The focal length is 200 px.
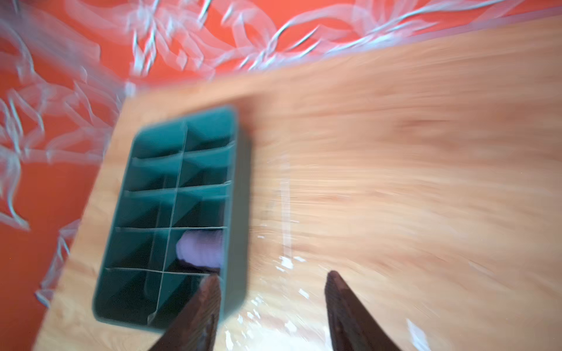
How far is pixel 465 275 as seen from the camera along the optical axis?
0.231 metres

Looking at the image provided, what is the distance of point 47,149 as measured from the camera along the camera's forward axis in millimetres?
492

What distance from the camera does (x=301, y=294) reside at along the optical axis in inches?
11.21

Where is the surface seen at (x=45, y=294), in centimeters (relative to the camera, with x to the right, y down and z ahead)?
(-55.4, 28.5, 47.7)

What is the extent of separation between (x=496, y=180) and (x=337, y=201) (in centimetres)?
19.3

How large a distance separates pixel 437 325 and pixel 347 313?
10.02 inches

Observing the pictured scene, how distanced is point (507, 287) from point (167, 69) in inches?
29.00

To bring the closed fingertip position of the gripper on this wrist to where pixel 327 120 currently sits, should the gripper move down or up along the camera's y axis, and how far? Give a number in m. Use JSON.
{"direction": "up", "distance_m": 0.134}

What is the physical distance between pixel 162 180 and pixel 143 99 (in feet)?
0.994

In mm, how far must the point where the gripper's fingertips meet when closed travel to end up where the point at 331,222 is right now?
225

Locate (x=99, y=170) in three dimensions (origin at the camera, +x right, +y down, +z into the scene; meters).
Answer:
(-0.523, 0.001, 0.589)

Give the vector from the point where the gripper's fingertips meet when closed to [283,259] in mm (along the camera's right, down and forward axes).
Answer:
(15, 81, 214)

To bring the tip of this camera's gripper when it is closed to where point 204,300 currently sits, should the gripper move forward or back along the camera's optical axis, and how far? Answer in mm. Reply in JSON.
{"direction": "back", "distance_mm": 20}

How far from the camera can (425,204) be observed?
26.6cm

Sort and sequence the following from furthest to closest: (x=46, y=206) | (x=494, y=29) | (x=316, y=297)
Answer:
(x=46, y=206)
(x=494, y=29)
(x=316, y=297)

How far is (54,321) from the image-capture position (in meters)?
0.437

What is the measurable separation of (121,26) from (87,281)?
535mm

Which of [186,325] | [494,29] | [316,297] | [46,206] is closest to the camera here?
[186,325]

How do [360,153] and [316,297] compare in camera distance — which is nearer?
[316,297]

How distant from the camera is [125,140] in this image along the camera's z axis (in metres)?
0.551

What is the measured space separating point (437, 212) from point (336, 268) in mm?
150

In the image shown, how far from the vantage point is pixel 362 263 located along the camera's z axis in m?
0.270

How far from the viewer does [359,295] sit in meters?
0.260

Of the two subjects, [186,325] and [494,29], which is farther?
[494,29]

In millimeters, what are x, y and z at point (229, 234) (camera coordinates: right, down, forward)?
(-59, 80, 260)

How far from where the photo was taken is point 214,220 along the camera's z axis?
36.7 cm

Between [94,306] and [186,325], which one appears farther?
[94,306]
